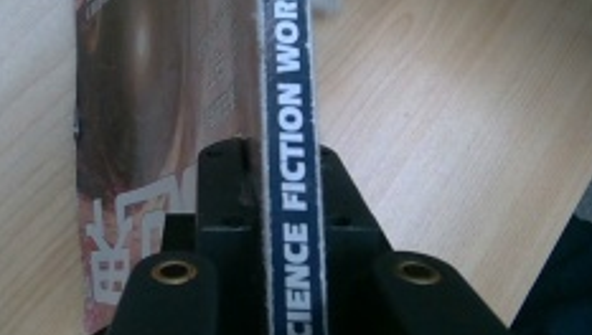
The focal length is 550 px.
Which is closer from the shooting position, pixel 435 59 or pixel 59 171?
pixel 59 171

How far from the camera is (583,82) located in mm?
337

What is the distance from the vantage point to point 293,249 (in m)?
0.07

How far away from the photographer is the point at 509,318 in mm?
298

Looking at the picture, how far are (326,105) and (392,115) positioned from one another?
36 mm

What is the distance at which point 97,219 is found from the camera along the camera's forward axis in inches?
8.49

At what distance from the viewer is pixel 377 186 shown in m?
0.28

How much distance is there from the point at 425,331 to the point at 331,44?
232 mm

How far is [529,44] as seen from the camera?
0.33 m

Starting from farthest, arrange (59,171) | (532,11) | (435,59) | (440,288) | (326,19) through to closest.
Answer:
(532,11)
(435,59)
(326,19)
(59,171)
(440,288)

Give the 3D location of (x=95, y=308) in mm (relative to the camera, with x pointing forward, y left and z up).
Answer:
(215, 81, -57)

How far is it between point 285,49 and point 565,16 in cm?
31.3

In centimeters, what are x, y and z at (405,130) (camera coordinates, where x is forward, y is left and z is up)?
(29.1, -5.4, 1.9)

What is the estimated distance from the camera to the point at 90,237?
0.22m

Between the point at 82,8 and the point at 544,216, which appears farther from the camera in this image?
the point at 544,216

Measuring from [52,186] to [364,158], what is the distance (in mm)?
148

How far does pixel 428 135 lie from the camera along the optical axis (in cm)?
29.5

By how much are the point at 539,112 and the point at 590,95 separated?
3.8 cm

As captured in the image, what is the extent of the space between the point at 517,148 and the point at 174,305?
0.28 metres

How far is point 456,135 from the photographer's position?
11.86 inches

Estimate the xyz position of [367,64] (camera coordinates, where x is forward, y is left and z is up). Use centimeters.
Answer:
(28.8, -3.5, 5.3)

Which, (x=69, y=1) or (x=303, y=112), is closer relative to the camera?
(x=303, y=112)

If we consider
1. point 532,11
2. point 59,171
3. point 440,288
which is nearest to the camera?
point 440,288
